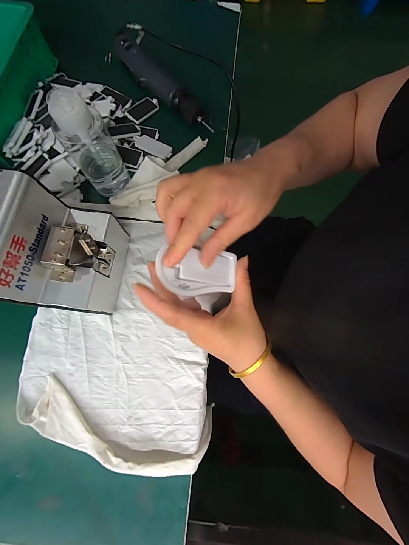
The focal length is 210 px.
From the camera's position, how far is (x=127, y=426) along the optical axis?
0.28 metres

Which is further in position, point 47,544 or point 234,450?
point 234,450

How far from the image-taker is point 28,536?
260mm

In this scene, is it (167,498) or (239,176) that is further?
(167,498)

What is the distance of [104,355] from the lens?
0.983ft

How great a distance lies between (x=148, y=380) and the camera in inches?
11.55

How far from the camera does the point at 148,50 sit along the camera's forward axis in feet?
1.34

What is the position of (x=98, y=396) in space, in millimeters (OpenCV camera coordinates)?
(-145, 170, 288)

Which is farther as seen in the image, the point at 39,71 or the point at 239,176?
the point at 39,71

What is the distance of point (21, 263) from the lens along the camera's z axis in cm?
21.2

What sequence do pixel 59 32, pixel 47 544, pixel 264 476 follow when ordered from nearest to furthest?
1. pixel 47 544
2. pixel 59 32
3. pixel 264 476

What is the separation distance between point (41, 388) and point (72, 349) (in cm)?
6.0

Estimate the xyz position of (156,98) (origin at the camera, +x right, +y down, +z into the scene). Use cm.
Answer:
(-9.0, -33.0, 39.8)

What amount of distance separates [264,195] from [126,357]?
275 mm

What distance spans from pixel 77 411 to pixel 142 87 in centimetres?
55.0

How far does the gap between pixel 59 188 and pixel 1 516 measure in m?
0.47

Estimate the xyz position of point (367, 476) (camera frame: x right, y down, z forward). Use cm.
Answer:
(16.0, 20.0, 20.7)

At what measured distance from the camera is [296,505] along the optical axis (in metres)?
0.59

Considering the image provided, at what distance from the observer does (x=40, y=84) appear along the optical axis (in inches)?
15.25

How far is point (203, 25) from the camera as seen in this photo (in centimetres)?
50.9

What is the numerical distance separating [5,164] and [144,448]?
488 mm

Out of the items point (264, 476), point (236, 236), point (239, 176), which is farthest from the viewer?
point (264, 476)

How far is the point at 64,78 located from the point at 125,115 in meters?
0.15
